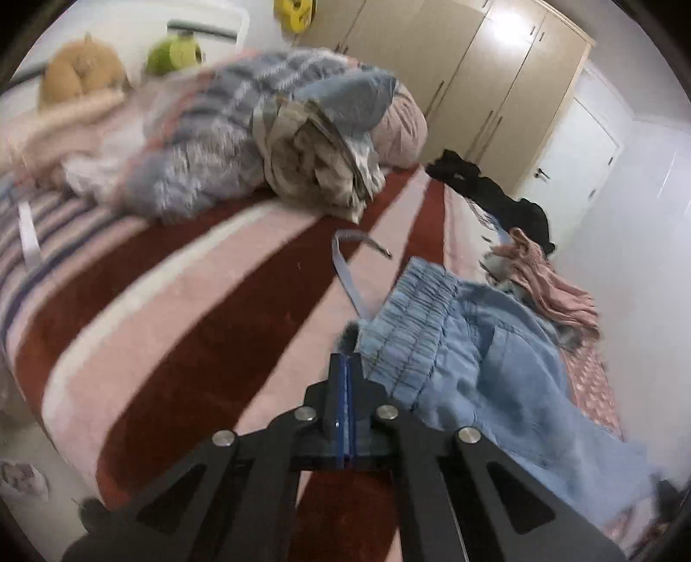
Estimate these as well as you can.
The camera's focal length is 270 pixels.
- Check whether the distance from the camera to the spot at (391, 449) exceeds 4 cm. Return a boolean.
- true
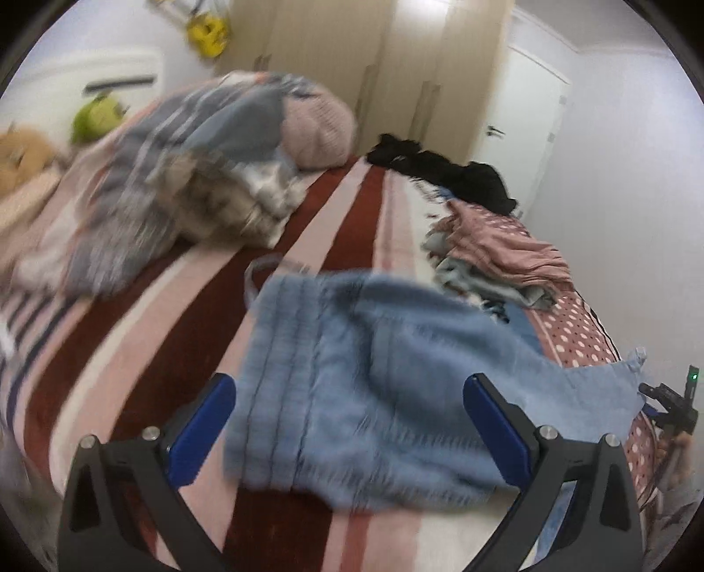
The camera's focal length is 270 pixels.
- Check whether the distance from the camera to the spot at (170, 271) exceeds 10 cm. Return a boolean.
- true
